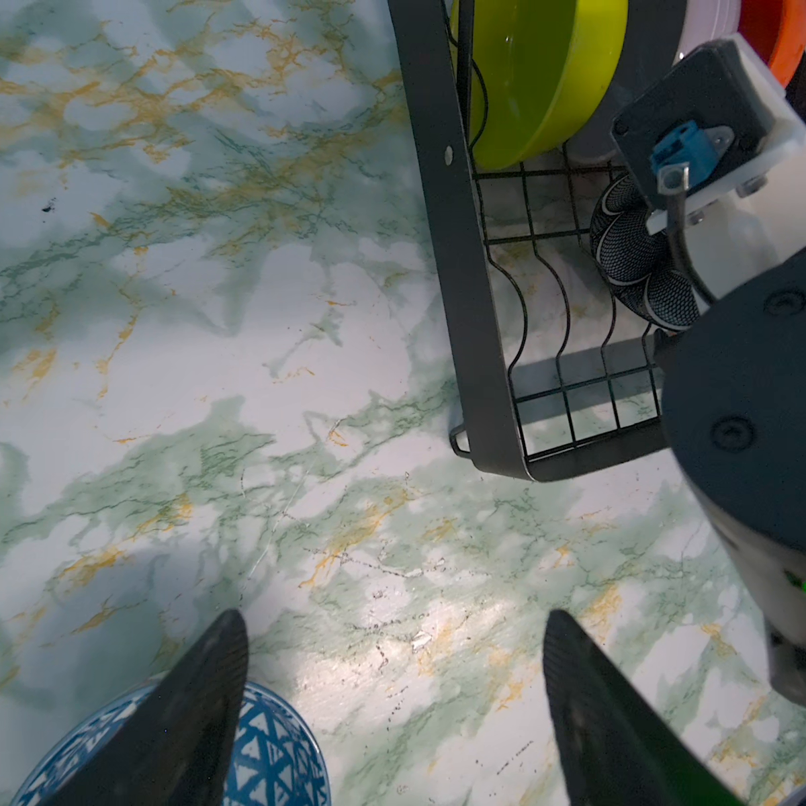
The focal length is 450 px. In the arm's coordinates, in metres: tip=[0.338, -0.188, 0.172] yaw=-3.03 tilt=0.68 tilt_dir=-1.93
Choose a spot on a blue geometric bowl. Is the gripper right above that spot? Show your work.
Blue geometric bowl: at (278, 774)
Spot straight below the gripper: (285, 515)
Gap right in the image: about -0.006 m
Gap up in the image: about -0.093 m
Image right, in the arm's axes = (cos(yaw), sin(yaw)) = (cos(-3.03), sin(-3.03)) = (-0.994, -0.111)
Image up, in the arm's axes = (-sin(yaw), cos(yaw)) = (0.111, -0.994)
Move = gap right * image right + gap up * image up = -0.006 * (-0.994, -0.111) + (-0.093) * (0.111, -0.994) = (-0.004, 0.093) m
New position = tip + move = (0.338, -0.188) + (-0.004, 0.093) = (0.334, -0.095) m
Length of the move = sqrt((-0.004)^2 + 0.093^2) = 0.093 m
Lined up (within 0.02 m)? 0.093 >= 0.02, so no
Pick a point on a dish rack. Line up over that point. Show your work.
Dish rack: at (551, 350)
Spot straight below the gripper: (285, 515)
Gap right in the image: about 0.174 m
Gap up in the image: about 0.094 m
Image right, in the arm's axes = (cos(yaw), sin(yaw)) = (cos(-3.03), sin(-3.03)) = (-0.994, -0.111)
Image up, in the arm's axes = (-sin(yaw), cos(yaw)) = (0.111, -0.994)
Move = gap right * image right + gap up * image up = 0.174 * (-0.994, -0.111) + 0.094 * (0.111, -0.994) = (-0.163, -0.113) m
New position = tip + move = (0.338, -0.188) + (-0.163, -0.113) = (0.175, -0.301) m
Length of the move = sqrt((-0.163)^2 + (-0.113)^2) = 0.198 m
Lined up already (within 0.02 m)? 0.198 >= 0.02, so no
